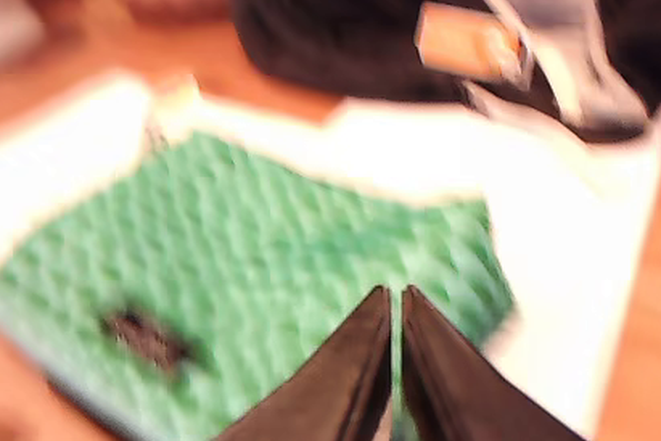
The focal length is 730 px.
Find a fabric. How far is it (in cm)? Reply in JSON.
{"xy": [242, 256], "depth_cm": 32.8}
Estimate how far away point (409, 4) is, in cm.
57.6
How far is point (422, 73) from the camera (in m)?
0.490
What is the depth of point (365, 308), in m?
0.120
